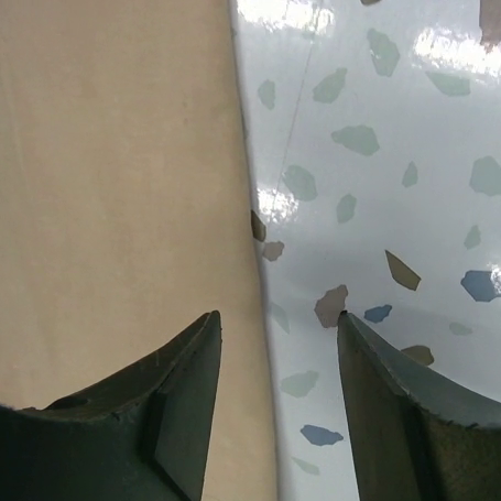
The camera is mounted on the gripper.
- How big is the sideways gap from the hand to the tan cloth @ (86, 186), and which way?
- 9 centimeters left
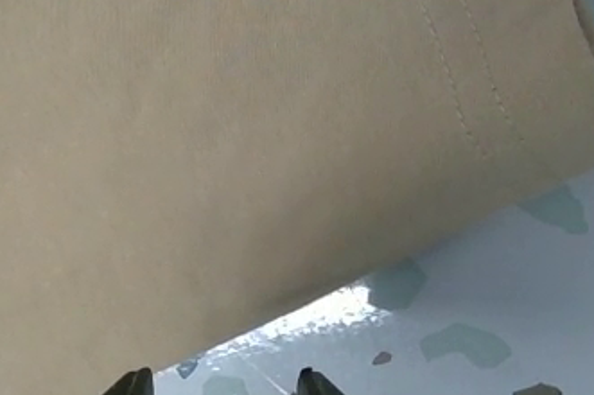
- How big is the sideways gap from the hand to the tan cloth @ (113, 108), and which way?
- 3 centimeters left
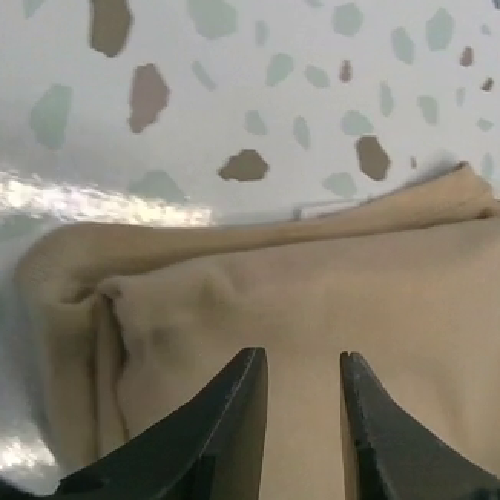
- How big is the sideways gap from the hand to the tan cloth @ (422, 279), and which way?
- 4 centimeters right
